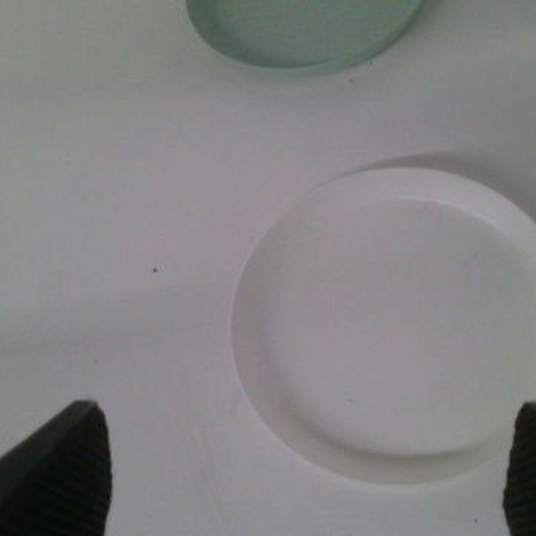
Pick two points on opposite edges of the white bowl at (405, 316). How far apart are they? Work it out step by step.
True size ~ 19.1 cm
Edges: (289, 447), (513, 204)
Size in the image = sqrt((513 - 289)**2 + (447 - 204)**2) = 330 px
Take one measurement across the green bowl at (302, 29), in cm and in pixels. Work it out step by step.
True size ~ 14.5 cm
Edges: (200, 37), (399, 37)
Size in the image = 399 - 200 = 199 px
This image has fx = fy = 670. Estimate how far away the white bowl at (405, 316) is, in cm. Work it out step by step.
Depth = focal length * true size / size in the image = 670 * 19.1 / 330 = 38.8 cm
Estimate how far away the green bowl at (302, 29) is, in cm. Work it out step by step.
Depth = focal length * true size / size in the image = 670 * 14.5 / 199 = 48.8 cm
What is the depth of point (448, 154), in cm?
42.9
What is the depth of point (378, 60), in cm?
47.1
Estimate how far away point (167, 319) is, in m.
0.43
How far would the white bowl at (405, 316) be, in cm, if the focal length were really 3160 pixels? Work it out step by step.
Depth = focal length * true size / size in the image = 3160 * 19.1 / 330 = 182.9 cm
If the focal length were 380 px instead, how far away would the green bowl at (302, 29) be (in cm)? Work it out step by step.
Depth = focal length * true size / size in the image = 380 * 14.5 / 199 = 27.7 cm
